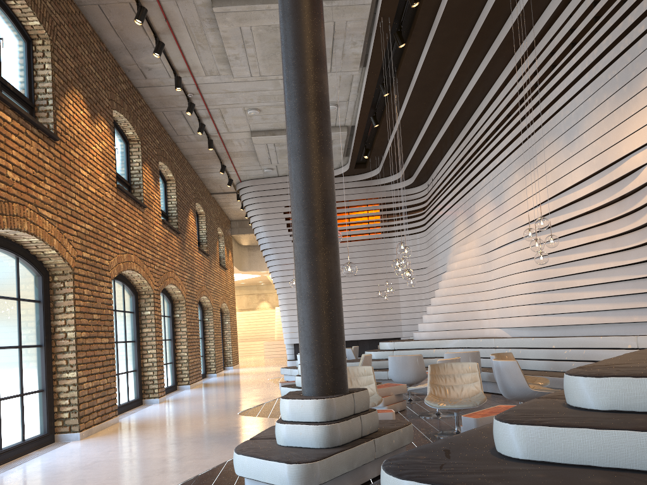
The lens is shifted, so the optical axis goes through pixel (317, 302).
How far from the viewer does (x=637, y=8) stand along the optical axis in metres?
5.57

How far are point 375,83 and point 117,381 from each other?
7382 millimetres

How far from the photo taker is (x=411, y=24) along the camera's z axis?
29.6 ft

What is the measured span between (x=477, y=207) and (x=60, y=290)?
25.4ft

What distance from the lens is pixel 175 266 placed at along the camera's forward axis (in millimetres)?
13197

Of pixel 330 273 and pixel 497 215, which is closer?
pixel 330 273

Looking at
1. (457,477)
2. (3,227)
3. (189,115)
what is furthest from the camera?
(189,115)

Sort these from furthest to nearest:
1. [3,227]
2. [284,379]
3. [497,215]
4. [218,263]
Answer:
[218,263]
[284,379]
[497,215]
[3,227]

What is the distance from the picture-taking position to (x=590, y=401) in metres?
2.73

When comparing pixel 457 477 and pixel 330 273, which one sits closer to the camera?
pixel 457 477

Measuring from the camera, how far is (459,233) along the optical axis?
1248cm

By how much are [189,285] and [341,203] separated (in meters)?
5.53

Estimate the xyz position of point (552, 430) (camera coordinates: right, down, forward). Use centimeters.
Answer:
(104, 56, 246)

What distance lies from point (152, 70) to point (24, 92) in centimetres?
362

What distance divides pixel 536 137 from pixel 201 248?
1172 cm

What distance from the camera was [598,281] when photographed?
7.47 metres

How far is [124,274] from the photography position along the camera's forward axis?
10268 mm

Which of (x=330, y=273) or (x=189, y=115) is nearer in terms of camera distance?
(x=330, y=273)

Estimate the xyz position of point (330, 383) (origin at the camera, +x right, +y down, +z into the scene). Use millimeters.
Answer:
(102, 624, 4329)

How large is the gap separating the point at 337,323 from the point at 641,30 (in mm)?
4336

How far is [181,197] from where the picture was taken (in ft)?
46.7

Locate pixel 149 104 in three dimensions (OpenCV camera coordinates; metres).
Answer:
(-3.48, -4.11, 11.56)

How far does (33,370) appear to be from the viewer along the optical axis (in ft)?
22.6
